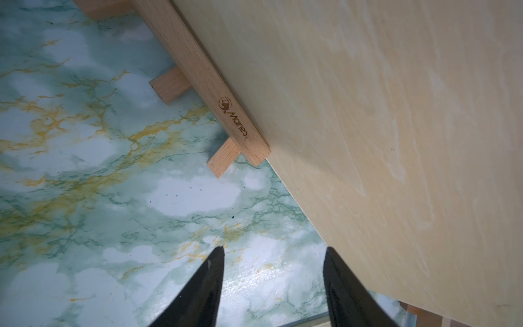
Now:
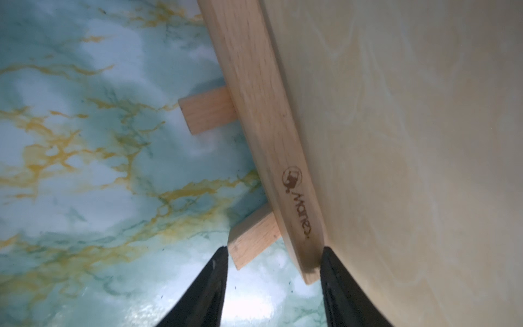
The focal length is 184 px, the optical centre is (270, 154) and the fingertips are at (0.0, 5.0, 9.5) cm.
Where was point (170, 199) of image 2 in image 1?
[136, 139]
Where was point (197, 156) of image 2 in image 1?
[147, 106]
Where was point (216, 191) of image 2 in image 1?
[168, 128]
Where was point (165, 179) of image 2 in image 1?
[129, 126]
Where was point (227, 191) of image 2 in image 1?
[175, 126]
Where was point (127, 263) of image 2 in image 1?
[120, 184]
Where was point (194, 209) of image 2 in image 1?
[155, 142]
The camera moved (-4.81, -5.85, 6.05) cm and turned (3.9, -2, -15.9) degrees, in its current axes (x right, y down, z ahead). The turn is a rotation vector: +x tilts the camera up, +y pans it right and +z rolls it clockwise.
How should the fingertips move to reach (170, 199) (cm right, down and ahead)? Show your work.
Same point in image 1: (136, 139)
Lens distortion: small
Corrected for the turn = (136, 139) rotated by (-3.9, 2, 15.9) degrees = (154, 118)
Shift in y = 118 - 199 = -81 px
Pixels from centre = 118 - 154 = -36 px
Depth = (focal length * move down - pixels from centre * move ahead) / shift = (184 * (-5.85) - (-36) * 6.05) / (-81) = (-1076.4 - (-217.8)) / (-81) = -858.6 / (-81) = 10.6 cm
Right of the camera = (x - centre x) * depth / focal length = (170 - 270) * 10.6 / 184 = -5.8 cm
Down from the camera = (y - centre y) * depth / focal length = (199 - 154) * 10.6 / 184 = 2.6 cm
Offset = (right, down, depth) - fingertips = (-5.8, 2.6, 10.6) - (0.0, 5.0, 9.5) = (-5.8, -2.4, 1.1) cm
Would closing now pinch that exact spot? no
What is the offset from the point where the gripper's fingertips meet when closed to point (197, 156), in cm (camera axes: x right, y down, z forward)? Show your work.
Same point in image 1: (147, 106)
Lens distortion: small
Corrected for the turn = (147, 106) rotated by (-3.9, 2, 15.9) degrees = (174, 90)
Shift in y = 90 - 156 = -66 px
Pixels from centre = 90 - 154 = -64 px
Depth = (focal length * move down - pixels from centre * move ahead) / shift = (184 * (-5.85) - (-64) * 6.05) / (-66) = (-1076.4 - (-387.2)) / (-66) = -689.2 / (-66) = 10.4 cm
Right of the camera = (x - centre x) * depth / focal length = (197 - 270) * 10.4 / 184 = -4.1 cm
Down from the camera = (y - centre y) * depth / focal length = (156 - 154) * 10.4 / 184 = 0.1 cm
Offset = (right, down, depth) - fingertips = (-4.1, 0.1, 10.4) - (0.0, 5.0, 9.5) = (-4.1, -4.9, 0.9) cm
Would closing now pinch that exact spot? no
